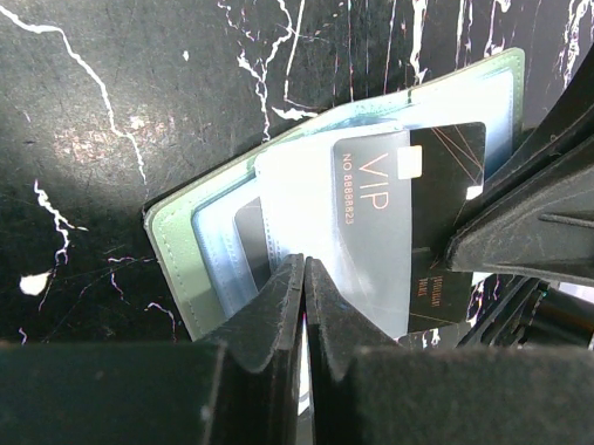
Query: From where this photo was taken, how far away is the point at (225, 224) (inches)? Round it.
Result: Approximately 5 inches
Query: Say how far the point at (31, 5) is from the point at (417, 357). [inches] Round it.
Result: Approximately 4 inches
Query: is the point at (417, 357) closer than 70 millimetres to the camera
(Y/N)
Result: Y
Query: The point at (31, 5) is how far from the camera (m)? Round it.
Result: Approximately 0.09 metres
